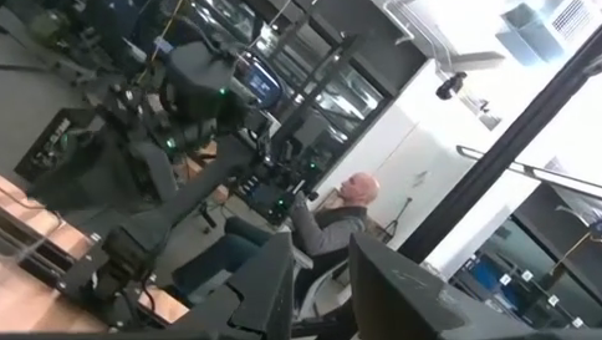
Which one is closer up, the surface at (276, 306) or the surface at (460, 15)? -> surface at (276, 306)
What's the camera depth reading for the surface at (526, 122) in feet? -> 2.2
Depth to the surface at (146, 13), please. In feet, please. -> 14.0
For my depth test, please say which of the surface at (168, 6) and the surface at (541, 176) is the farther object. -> surface at (168, 6)
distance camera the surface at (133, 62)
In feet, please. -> 14.2
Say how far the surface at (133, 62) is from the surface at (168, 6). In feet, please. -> 2.3
